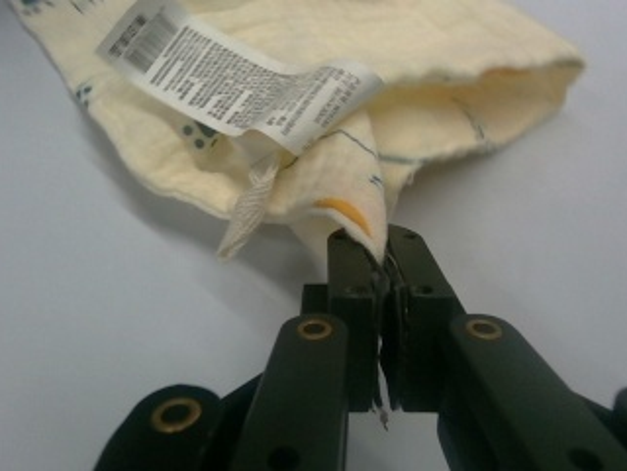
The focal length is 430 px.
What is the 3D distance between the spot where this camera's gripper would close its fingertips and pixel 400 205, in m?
0.044

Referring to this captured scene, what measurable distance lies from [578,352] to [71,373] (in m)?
0.151

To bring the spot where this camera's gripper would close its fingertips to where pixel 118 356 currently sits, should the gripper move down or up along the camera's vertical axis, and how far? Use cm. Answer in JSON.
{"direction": "down", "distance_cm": 3.0}

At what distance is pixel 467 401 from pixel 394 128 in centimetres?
11.2

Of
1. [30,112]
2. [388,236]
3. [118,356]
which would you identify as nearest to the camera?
[388,236]

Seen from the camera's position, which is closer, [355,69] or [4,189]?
[355,69]

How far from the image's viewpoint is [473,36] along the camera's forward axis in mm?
177

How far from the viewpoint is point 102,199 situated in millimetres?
160

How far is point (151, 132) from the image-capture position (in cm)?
15.5

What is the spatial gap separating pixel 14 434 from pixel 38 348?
24mm

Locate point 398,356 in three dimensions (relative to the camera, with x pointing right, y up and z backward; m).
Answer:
(0.016, -0.022, -0.077)

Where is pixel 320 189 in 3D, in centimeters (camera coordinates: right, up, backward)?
(0.2, 1.1, -10.3)

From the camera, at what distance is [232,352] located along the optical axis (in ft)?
0.424

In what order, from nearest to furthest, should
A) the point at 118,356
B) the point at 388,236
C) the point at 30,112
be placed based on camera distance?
the point at 388,236 < the point at 118,356 < the point at 30,112

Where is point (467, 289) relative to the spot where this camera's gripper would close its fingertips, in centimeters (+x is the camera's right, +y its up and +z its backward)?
(3.5, -1.1, -2.2)

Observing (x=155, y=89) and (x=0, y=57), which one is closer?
(x=155, y=89)

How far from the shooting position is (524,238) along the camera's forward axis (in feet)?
0.463

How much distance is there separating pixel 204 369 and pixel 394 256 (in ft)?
0.232

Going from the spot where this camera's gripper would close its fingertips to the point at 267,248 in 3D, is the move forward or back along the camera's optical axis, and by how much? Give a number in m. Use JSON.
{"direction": "forward", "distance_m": 0.026}

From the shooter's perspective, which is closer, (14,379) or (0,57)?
(14,379)

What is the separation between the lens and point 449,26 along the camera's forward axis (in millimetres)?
186

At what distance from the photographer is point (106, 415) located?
12.4cm

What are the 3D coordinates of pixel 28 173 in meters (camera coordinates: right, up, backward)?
(-0.109, 0.024, -0.168)

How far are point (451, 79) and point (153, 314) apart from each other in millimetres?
127

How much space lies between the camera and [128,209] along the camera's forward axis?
0.516ft

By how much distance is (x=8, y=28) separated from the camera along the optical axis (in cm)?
21.3
